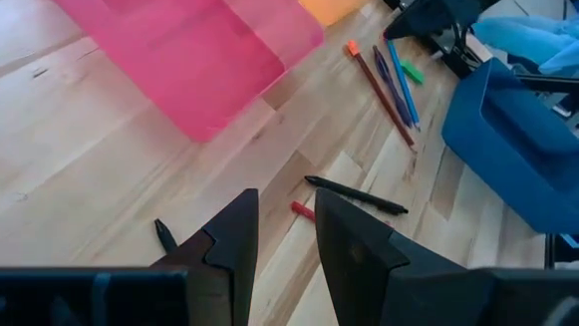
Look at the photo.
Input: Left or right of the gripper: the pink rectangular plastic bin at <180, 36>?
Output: Left.
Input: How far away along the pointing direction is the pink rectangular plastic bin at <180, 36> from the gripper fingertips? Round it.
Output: 27 cm.
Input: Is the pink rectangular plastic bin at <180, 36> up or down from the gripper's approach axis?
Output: Up.
